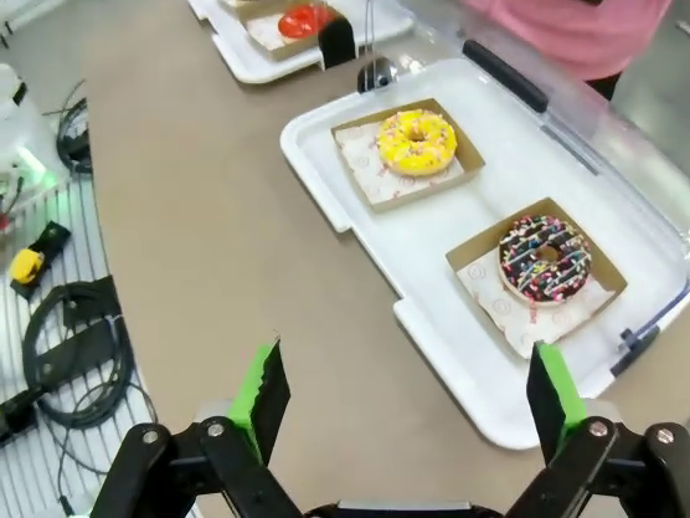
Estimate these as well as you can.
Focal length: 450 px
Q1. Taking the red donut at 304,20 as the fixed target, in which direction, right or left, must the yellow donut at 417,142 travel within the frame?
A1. left

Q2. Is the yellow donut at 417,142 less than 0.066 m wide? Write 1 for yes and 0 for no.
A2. 0

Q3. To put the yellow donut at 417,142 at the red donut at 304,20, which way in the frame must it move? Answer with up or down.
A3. up

